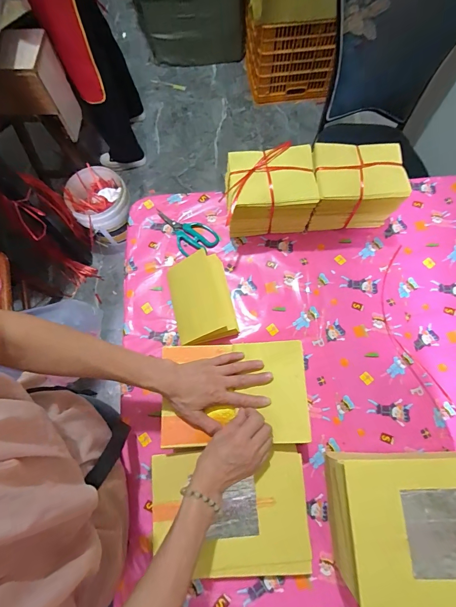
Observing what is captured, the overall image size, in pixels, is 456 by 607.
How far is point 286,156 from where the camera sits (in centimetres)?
59.6

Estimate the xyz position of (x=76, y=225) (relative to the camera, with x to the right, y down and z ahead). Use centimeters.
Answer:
(-60.6, -31.4, 126.4)

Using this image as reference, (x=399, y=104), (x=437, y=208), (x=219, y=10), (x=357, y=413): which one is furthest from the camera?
(x=219, y=10)

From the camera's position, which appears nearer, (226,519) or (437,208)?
(226,519)

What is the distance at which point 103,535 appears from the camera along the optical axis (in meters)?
0.391

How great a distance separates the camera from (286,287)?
65.4 cm

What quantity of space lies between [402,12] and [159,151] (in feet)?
3.686

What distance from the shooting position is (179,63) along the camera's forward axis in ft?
5.675

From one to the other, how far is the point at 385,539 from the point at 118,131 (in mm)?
1924

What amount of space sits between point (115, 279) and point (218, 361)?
1.058 m

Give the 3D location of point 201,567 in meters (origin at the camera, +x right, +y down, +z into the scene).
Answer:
(-0.039, 0.386, 0.461)

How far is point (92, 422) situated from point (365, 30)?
116.5 centimetres

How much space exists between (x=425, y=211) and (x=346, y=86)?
0.601m

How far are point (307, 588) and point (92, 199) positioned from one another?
1424 millimetres

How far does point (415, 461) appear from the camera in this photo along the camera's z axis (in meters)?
0.399

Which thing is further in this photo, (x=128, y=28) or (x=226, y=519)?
(x=128, y=28)

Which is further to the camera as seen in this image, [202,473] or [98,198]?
[98,198]

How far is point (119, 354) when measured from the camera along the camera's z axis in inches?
17.14

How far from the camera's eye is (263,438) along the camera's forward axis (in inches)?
18.09

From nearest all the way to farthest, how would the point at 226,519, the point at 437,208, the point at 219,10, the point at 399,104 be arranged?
1. the point at 226,519
2. the point at 437,208
3. the point at 399,104
4. the point at 219,10

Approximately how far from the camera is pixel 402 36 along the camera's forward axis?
892 mm

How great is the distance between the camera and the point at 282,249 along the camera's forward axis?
0.676 metres

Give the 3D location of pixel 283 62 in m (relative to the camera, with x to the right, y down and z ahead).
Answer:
(0.257, -1.121, 1.466)
